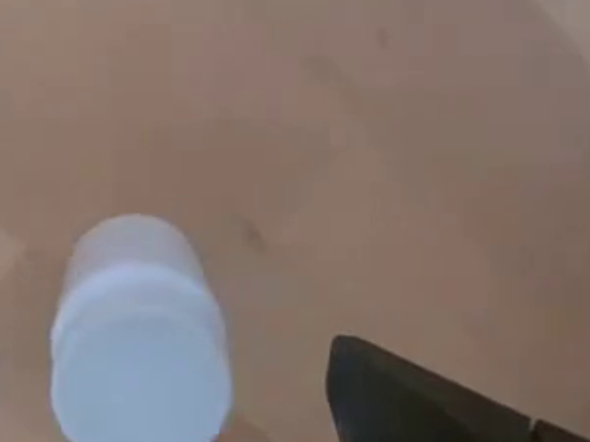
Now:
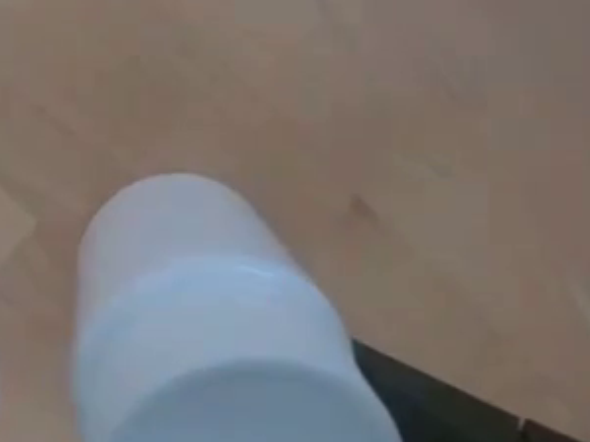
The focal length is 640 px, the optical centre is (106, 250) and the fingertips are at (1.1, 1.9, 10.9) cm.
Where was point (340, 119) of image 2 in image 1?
[235, 166]
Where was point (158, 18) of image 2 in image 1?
[107, 104]
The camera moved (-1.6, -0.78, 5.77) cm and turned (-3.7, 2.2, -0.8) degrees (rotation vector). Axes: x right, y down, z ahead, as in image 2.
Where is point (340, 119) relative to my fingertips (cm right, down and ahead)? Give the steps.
Same point in image 1: (235, 166)
Lens distortion: small
With the camera's turn undone = (235, 166) rotated by (3.7, -2.2, 0.8) degrees = (212, 126)
Disparity in x = 212 - 340 = -128 px
Pixels from centre = 212 - 106 = 106 px
Depth = (focal length * move right - pixels from centre * move ahead) / disparity = (640 * (-1.6) - 106 * 5.77) / (-128) = (-1024 - 611.62) / (-128) = -1635.62 / (-128) = 12.8 cm
Right of the camera = (x - centre x) * depth / focal length = (340 - 106) * 12.8 / 640 = 4.7 cm
Down from the camera = (y - centre y) * depth / focal length = (119 - 250) * 12.8 / 640 = -2.6 cm
Offset = (right, down, depth) - fingertips = (4.7, -2.6, 12.8) - (1.1, 1.9, 10.9) = (3.6, -4.5, 1.9) cm
Between the fingers? no
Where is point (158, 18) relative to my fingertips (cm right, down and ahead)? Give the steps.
Same point in image 1: (107, 104)
Lens distortion: small
With the camera's turn undone = (107, 104) rotated by (3.7, -2.2, 0.8) degrees = (85, 60)
Disparity in x = 85 - 158 = -73 px
Pixels from centre = 85 - 106 = -21 px
Depth = (focal length * move right - pixels from centre * move ahead) / disparity = (640 * (-1.6) - (-21) * 5.77) / (-73) = (-1024 - (-121.17)) / (-73) = -902.83 / (-73) = 12.4 cm
Right of the camera = (x - centre x) * depth / focal length = (158 - 106) * 12.4 / 640 = 1.0 cm
Down from the camera = (y - centre y) * depth / focal length = (18 - 250) * 12.4 / 640 = -4.5 cm
Offset = (right, down, depth) - fingertips = (1.0, -4.5, 12.4) - (1.1, 1.9, 10.9) = (-0.1, -6.4, 1.5) cm
Between the fingers? no
